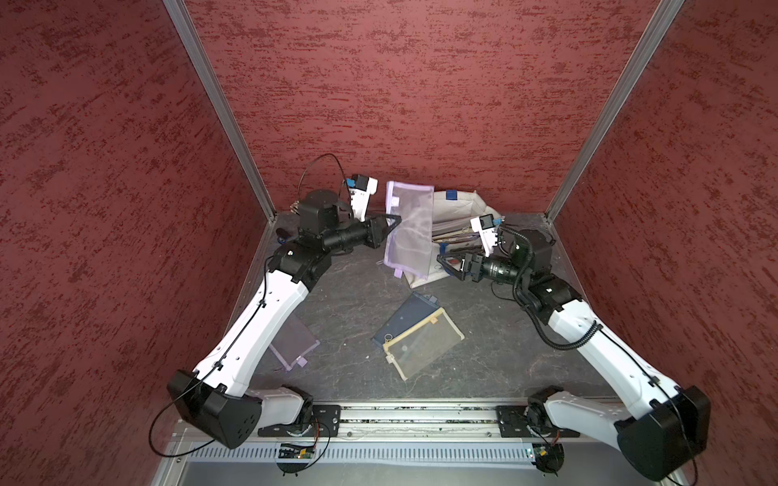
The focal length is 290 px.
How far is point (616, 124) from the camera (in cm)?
90.8
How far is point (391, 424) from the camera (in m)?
0.760
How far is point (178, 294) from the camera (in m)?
0.745
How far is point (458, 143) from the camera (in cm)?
100.8
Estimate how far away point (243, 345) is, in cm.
41.8
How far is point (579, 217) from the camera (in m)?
1.105
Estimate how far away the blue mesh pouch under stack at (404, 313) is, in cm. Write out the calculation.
Opposite edges: (375, 331), (434, 295)
Real span ≈ 22.7 cm
Apparent span = √((434 − 375)² + (331 − 295)²) = 69 px
Depth = focal length × real span ÷ apparent span = 290 × 22.7 ÷ 69 = 95.4 cm
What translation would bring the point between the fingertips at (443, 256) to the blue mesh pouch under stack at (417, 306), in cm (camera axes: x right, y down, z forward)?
-4.6, 17.9, 25.3
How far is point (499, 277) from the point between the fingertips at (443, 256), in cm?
14.1
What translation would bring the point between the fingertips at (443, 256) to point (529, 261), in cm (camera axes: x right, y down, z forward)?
13.8, 0.2, -15.9
